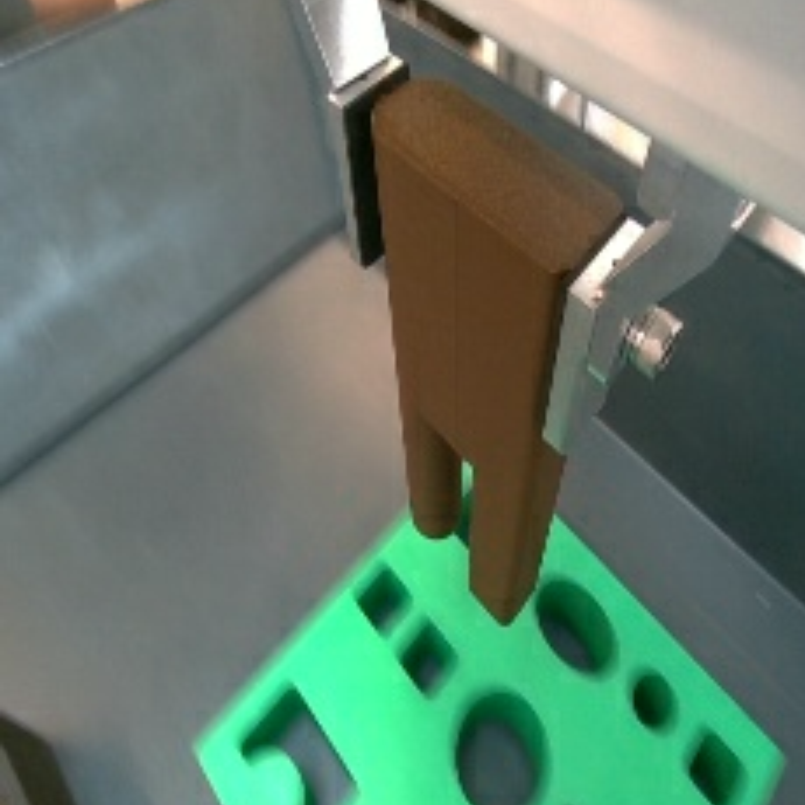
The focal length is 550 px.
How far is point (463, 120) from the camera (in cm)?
12.9
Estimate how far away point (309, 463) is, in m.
0.45
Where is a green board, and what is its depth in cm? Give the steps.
Location: (351, 712)
Edge pixels: (236, 700), (729, 700)
Apparent size = 729 - 236 = 493 px
True size ≈ 29.2 cm
Distance = focal length × true size / apparent size = 550 × 29.2 / 493 = 32.6 cm
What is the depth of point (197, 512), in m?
0.43
